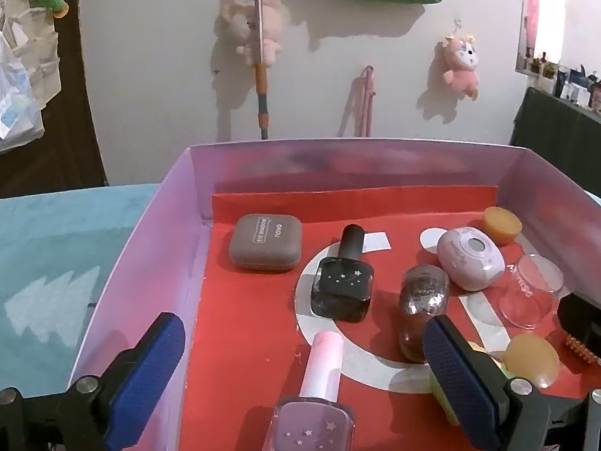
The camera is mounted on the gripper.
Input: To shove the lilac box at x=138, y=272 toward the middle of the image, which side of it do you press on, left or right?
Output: left
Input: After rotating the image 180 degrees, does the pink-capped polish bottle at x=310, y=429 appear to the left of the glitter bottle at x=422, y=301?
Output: no
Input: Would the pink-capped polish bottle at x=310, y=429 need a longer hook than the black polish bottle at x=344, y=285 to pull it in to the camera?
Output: no
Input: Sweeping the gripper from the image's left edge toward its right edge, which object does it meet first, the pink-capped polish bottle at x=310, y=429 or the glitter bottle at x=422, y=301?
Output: the pink-capped polish bottle
